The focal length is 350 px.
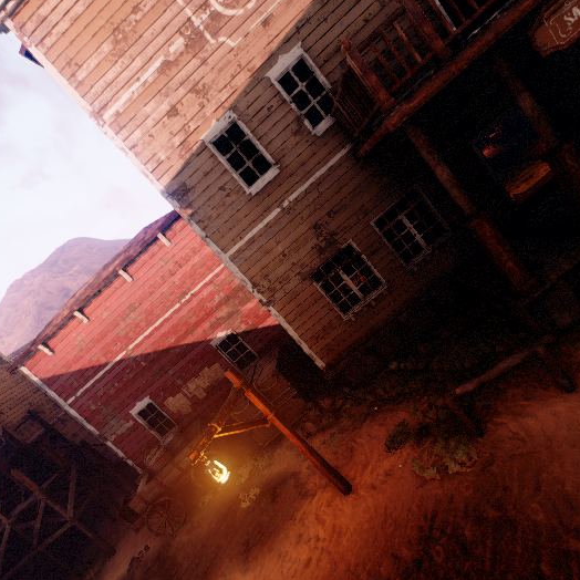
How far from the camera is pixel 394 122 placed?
5069 millimetres

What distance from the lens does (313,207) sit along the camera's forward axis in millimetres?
8526

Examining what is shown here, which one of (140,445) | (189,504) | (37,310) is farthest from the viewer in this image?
(37,310)

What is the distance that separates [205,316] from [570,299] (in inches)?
393

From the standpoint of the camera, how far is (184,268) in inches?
467

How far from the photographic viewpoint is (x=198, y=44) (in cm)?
790

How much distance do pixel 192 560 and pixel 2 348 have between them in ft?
311

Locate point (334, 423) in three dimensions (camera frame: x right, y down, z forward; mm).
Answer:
(1189, 3479, 9090)

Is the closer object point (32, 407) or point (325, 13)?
point (325, 13)

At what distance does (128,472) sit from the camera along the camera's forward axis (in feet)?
54.7

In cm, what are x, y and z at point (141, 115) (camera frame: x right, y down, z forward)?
(-331, -390, 823)

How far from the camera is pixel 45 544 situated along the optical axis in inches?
490

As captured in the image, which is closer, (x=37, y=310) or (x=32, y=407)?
(x=32, y=407)

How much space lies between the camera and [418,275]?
879 centimetres

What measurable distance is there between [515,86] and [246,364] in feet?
35.5

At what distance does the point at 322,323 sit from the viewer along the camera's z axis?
9104 mm

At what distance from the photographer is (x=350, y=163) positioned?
8.30 metres

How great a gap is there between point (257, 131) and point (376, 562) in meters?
8.56

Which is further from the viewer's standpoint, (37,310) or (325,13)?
(37,310)

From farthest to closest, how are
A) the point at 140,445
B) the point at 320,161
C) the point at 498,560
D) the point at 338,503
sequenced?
the point at 140,445 → the point at 320,161 → the point at 338,503 → the point at 498,560

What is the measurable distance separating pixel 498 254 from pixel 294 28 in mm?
6370

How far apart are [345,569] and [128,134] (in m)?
9.56

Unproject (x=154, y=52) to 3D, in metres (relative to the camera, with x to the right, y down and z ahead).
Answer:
(-2.91, -5.13, 7.96)
